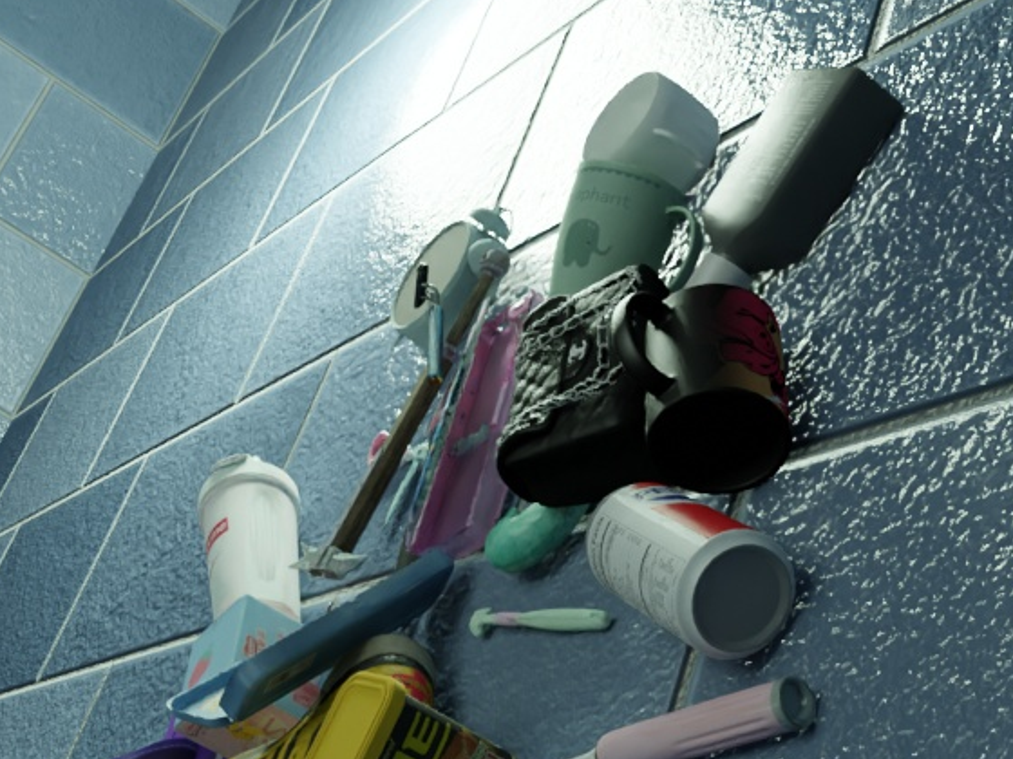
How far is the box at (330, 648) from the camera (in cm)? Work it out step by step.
Edges: (184, 720), (455, 565)
True size parallel to the image plane ≈ 21.9 cm
Size in the image = sqrt((455 - 184)^2 + (720 - 565)^2) = 312 px
Focal length ≈ 1660 px
Depth = focal length * true size / size in the image = 1660 * 21.9 / 312 = 116.5 cm
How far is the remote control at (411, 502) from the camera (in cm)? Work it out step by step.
Edges: (425, 439), (401, 567)
True size parallel to the image plane ≈ 10.2 cm
Size in the image = sqrt((425 - 401)^2 + (567 - 439)^2) = 130 px
Depth = focal length * true size / size in the image = 1660 * 10.2 / 130 = 130.2 cm
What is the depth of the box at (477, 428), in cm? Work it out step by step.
Edges: (536, 292), (446, 549)
True size parallel to the image plane ≈ 20.9 cm
Size in the image = sqrt((536 - 446)^2 + (549 - 292)^2) = 272 px
Depth = focal length * true size / size in the image = 1660 * 20.9 / 272 = 127.6 cm
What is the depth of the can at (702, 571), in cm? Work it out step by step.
Edges: (592, 513), (787, 625)
True size parallel to the image plane ≈ 12.4 cm
Size in the image = sqrt((787 - 592)^2 + (625 - 513)^2) = 225 px
Depth = focal length * true size / size in the image = 1660 * 12.4 / 225 = 91.5 cm
